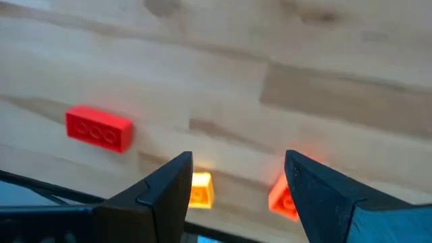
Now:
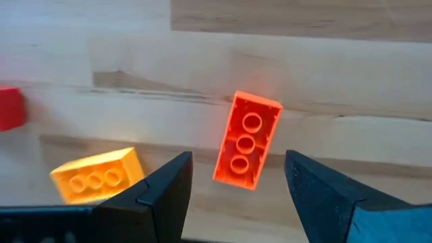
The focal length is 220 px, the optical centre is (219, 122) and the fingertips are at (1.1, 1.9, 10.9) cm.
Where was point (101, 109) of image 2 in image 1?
[190, 144]
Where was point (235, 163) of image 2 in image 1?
[287, 201]
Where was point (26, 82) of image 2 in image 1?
[138, 118]
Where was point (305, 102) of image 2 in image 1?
[344, 166]
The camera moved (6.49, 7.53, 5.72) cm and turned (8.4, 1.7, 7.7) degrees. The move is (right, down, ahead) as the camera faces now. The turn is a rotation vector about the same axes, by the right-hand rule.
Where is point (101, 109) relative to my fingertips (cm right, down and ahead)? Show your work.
Match in image 1: (190, 144)
Lens distortion: small
Without the rotation = (190, 144) rotated by (-8.4, -1.7, -7.7) degrees = (188, 182)
Shift in x = 188 - 101 = 87 px
Pixels from centre = 188 - 219 = -31 px
Depth = (focal length * move right - pixels from centre * move ahead) / shift = (220 * 6.49 - (-31) * 5.72) / 87 = (1427.8 - (-177.32)) / 87 = 1605.12 / 87 = 18.4 cm
Right of the camera = (x - centre x) * depth / focal length = (101 - 219) * 18.4 / 220 = -9.9 cm
Down from the camera = (y - centre y) * depth / focal length = (109 - 122) * 18.4 / 220 = -1.1 cm
Offset = (right, down, depth) - fingertips = (-9.9, -1.1, 18.4) - (1.1, 1.9, 10.9) = (-11.0, -3.0, 7.5) cm
Would the fingertips close on that exact spot? no
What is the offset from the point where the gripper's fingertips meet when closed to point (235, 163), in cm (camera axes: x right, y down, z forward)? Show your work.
Match in image 1: (287, 201)
Lens distortion: small
Without the rotation = (287, 201) rotated by (-8.4, -1.7, -7.7) degrees = (297, 228)
Shift in y = 228 - 163 = 65 px
Pixels from centre = 228 - 122 = 106 px
Depth = (focal length * move down - pixels from centre * move ahead) / shift = (220 * 7.53 - 106 * 5.72) / 65 = (1656.6 - 606.32) / 65 = 1050.28 / 65 = 16.2 cm
Right of the camera = (x - centre x) * depth / focal length = (235 - 219) * 16.2 / 220 = 1.2 cm
Down from the camera = (y - centre y) * depth / focal length = (163 - 122) * 16.2 / 220 = 3.0 cm
Offset = (right, down, depth) - fingertips = (1.2, 3.0, 16.2) - (1.1, 1.9, 10.9) = (0.1, 1.1, 5.3) cm
Would the fingertips close on that exact spot? no
